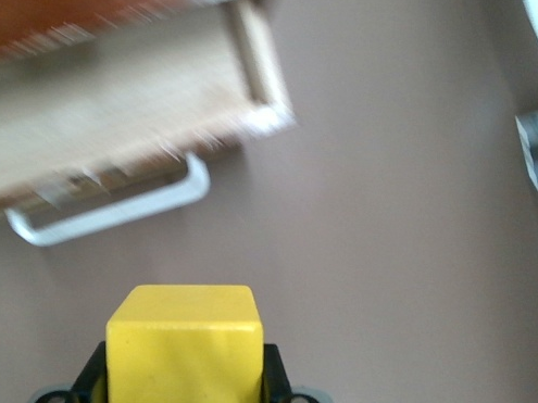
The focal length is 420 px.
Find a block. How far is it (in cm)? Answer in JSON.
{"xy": [184, 342], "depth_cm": 13.3}
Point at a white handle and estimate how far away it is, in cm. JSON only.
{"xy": [190, 189], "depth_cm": 34.9}
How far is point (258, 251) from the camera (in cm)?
52.8
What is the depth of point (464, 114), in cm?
53.5
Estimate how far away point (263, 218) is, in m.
0.527
